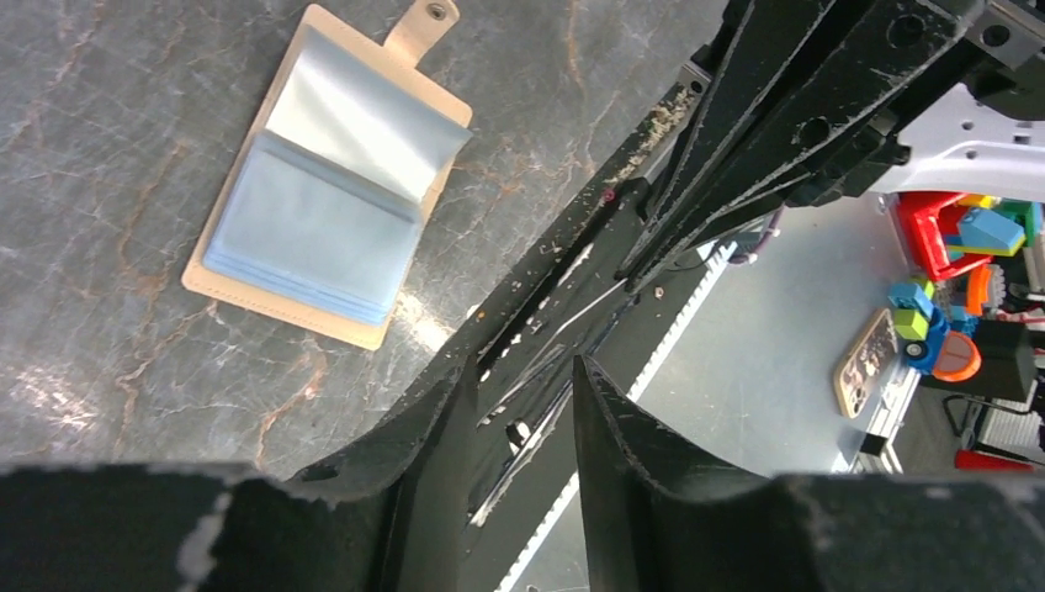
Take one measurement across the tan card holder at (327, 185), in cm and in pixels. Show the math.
True size ≈ 10.2 cm
Edge pixels: (255, 118), (438, 196)
Apparent size = √((438 - 255)² + (196 - 118)²) = 199 px
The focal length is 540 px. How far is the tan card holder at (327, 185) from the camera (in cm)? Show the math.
Depth = focal length · true size / apparent size = 540 · 10.2 / 199 = 27.7 cm
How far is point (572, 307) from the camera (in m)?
0.394
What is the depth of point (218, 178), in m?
0.260
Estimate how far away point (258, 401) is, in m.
0.277
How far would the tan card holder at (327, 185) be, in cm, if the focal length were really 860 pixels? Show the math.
Depth = focal length · true size / apparent size = 860 · 10.2 / 199 = 44.1 cm
